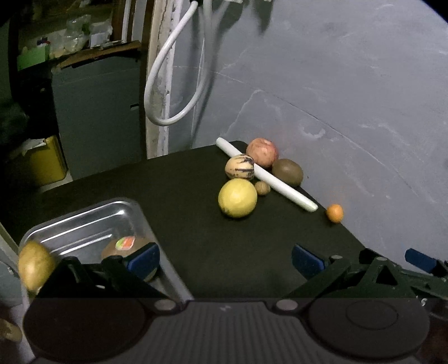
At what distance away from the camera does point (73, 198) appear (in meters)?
0.273

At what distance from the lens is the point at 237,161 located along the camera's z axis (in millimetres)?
354

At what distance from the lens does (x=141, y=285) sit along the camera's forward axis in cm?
7.4

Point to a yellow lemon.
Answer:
(237, 197)

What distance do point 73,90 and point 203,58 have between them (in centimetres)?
57.4

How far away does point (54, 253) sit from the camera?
0.656 ft

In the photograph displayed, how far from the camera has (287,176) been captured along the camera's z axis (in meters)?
0.377

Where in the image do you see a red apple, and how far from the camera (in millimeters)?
(262, 152), 401 millimeters

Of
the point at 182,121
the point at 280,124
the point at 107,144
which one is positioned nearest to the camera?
the point at 280,124

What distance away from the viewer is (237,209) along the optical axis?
28.8cm

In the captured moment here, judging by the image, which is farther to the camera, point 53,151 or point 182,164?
point 53,151

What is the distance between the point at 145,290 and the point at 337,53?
39.2cm

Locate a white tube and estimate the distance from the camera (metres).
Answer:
(266, 174), 0.381 metres

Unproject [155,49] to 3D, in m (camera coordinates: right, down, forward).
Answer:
(-0.200, -0.402, 0.460)

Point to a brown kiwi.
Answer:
[287,171]

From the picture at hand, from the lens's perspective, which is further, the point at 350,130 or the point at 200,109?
the point at 200,109

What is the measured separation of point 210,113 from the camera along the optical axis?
0.590 m

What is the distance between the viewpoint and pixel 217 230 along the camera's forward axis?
292 millimetres

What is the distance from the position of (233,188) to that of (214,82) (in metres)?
0.382

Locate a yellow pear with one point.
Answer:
[35, 266]

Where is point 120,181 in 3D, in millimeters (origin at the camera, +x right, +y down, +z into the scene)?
(-183, -20, 325)

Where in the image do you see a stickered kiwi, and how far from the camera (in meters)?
(126, 247), 0.194 meters

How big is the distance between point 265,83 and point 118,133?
793 mm
